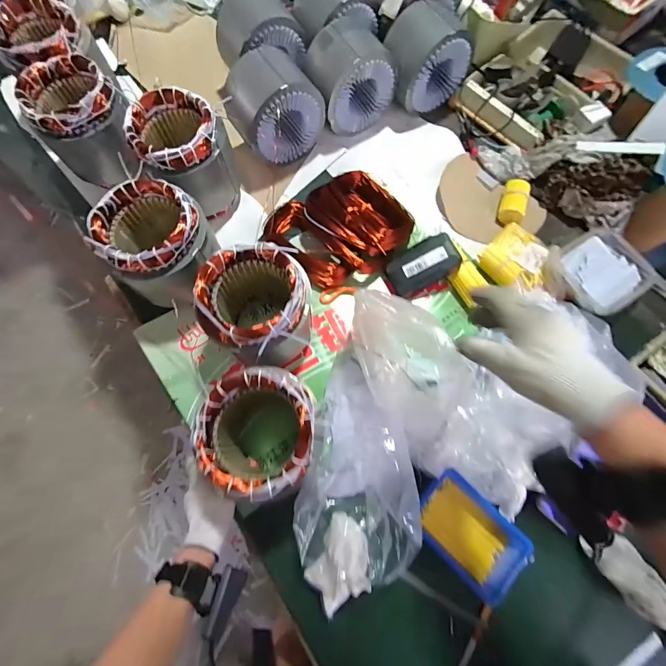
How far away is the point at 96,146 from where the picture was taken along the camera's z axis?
60.3 centimetres

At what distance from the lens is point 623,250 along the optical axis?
2.082 feet

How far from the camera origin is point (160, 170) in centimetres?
54.5

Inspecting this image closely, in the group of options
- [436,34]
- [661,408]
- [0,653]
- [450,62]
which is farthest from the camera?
[0,653]

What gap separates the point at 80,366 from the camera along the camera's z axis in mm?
1461

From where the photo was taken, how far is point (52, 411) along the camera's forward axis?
4.726ft

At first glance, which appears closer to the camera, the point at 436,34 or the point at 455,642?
the point at 455,642

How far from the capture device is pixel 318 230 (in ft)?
2.06

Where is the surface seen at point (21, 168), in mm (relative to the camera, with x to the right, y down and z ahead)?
(-997, -526, 1089)

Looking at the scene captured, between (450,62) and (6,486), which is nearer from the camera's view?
(450,62)

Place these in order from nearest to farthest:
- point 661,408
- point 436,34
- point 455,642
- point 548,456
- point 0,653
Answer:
point 548,456
point 455,642
point 661,408
point 436,34
point 0,653

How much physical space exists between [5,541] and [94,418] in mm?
570

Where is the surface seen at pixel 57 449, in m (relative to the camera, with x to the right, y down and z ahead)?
(-1.157, 0.488, 1.433)

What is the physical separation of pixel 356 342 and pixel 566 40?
85.4 cm

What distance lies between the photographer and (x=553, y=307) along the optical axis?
1.945ft

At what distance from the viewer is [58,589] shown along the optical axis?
127.9 cm

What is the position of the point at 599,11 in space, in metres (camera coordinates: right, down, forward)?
(0.630, -0.759, 0.805)

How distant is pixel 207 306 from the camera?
436mm

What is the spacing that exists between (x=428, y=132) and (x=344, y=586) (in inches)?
32.59

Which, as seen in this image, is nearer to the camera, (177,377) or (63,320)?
(177,377)

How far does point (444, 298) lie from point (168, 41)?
93.9 centimetres

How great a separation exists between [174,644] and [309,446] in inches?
9.88

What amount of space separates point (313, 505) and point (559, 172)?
74.4cm
